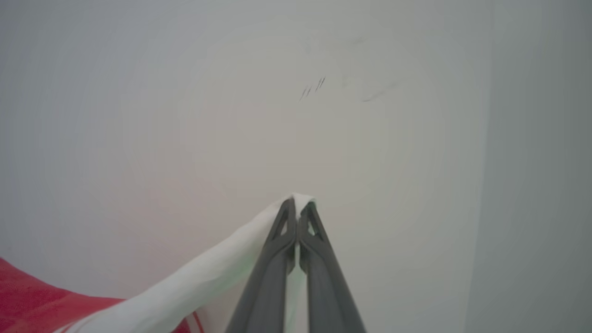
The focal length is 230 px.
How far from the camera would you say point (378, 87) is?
31.9 cm
